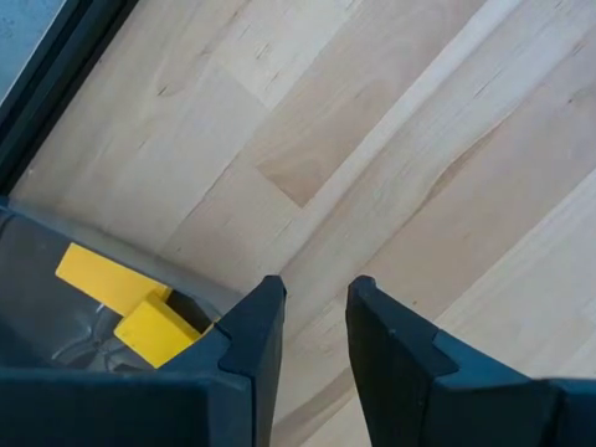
(1) Looking down the gripper's axis, how far ahead of the tips is the yellow block at pixel x=114, y=284 in cm?
Solution: 9.9
(2) What side-to-side motion aligns the claw with the yellow block at pixel x=114, y=284 in cm?
Solution: left 9.9
